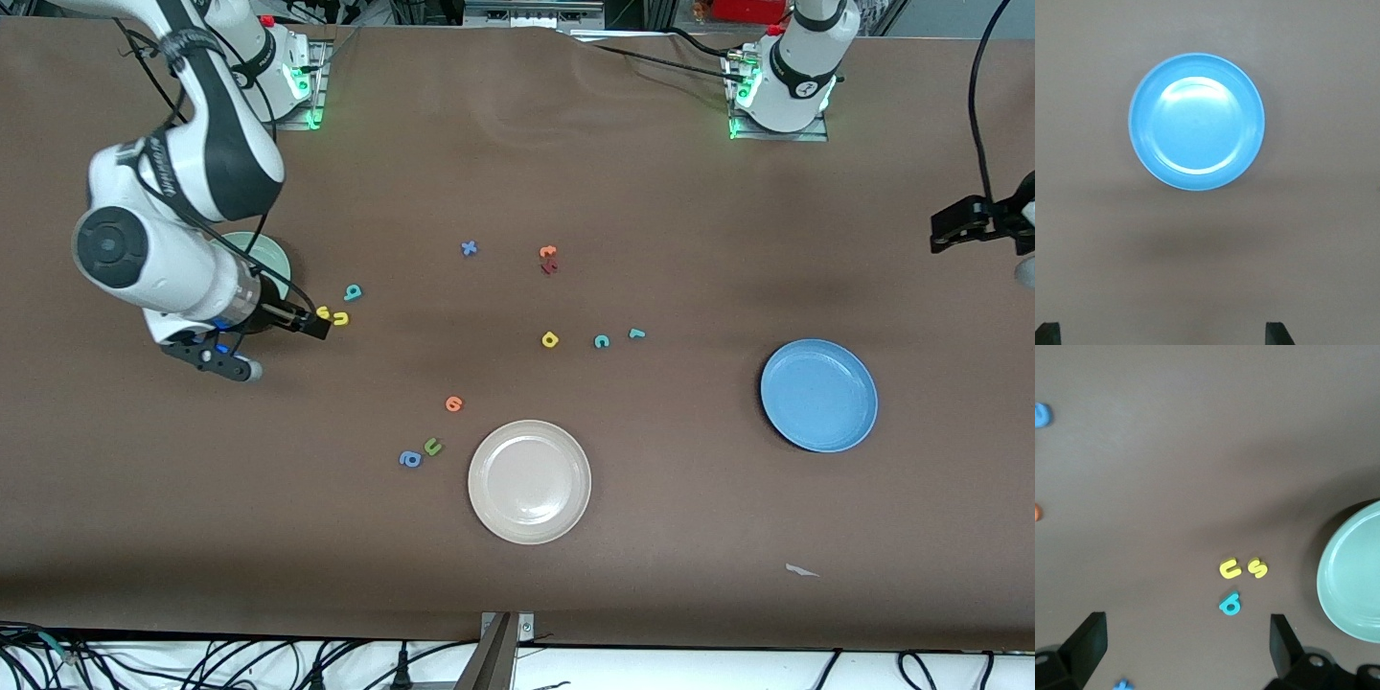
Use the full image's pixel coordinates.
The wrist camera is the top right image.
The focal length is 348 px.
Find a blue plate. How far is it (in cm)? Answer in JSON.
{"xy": [1196, 121], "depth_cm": 52.1}
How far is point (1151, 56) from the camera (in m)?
0.51
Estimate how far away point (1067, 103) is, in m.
0.53
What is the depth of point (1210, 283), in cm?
58.8
